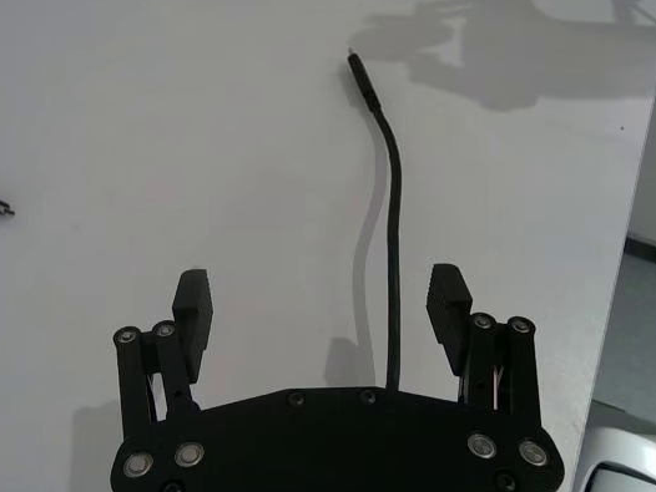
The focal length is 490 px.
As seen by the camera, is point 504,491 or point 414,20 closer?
point 504,491

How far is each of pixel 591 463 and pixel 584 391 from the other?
0.452 m

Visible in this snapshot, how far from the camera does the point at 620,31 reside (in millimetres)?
315

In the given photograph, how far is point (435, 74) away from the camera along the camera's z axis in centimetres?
28.6

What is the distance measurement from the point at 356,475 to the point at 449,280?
0.272 feet

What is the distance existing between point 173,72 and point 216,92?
0.029 metres

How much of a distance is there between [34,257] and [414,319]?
18.7 cm

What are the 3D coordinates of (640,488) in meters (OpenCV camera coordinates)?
(0.356, 0.278, 0.566)

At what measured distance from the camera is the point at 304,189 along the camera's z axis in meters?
0.249

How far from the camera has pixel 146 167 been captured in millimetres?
250

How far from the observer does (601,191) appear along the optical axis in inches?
10.29

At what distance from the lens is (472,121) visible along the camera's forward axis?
27.3 cm

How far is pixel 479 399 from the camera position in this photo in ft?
0.419

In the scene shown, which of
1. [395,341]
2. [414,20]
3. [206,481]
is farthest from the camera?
[414,20]

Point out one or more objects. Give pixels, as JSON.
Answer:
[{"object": "cord", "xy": [393, 267]}]

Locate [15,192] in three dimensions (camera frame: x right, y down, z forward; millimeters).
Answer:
(-161, -28, 244)

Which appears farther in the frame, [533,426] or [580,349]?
[580,349]

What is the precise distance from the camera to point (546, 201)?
0.255 m
